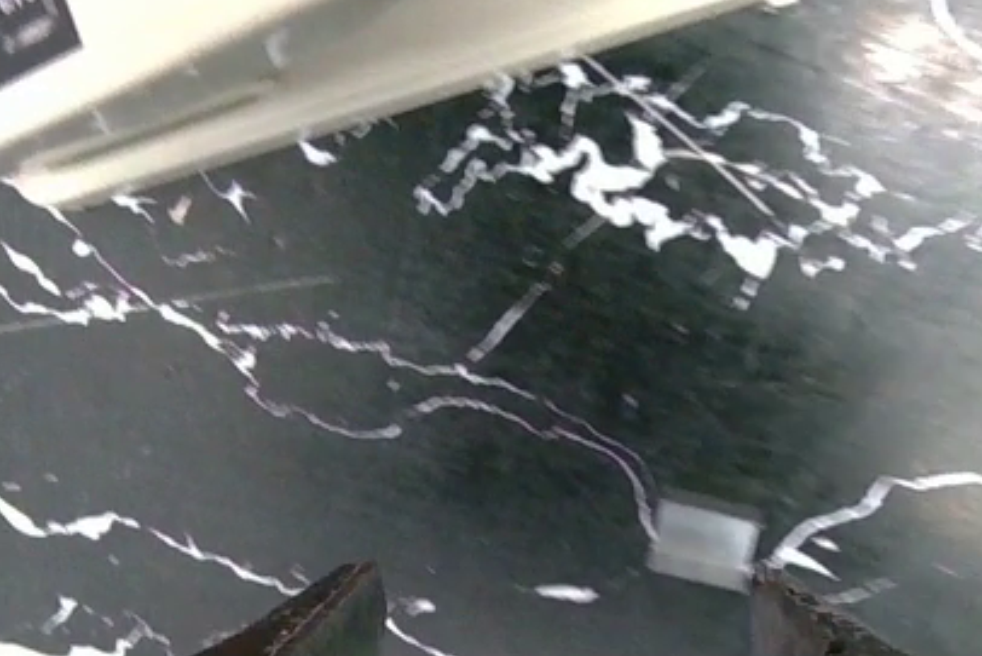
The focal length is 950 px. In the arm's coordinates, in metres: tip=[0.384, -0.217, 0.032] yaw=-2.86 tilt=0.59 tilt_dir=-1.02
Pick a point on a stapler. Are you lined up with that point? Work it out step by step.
Stapler: pixel (112, 37)
Where the gripper would land: (582, 546)
Error right in the picture ≈ -0.048 m
Error up in the picture ≈ 0.077 m
Picture right, in the arm's axes = (cos(yaw), sin(yaw)) = (cos(-2.86), sin(-2.86)) = (-0.961, -0.278)
Picture up, in the arm's axes = (-sin(yaw), cos(yaw)) = (0.278, -0.961)
Move = error right × picture right + error up × picture up = -0.048 × (-0.961, -0.278) + 0.077 × (0.278, -0.961) = (0.068, -0.061) m
New position = tip + move = (0.384, -0.217) + (0.068, -0.061) = (0.452, -0.278) m
Length of the move = √(0.068² + (-0.061)²) = 0.091 m
Lined up (within 0.02 m)? 0.091 ≥ 0.02, so no
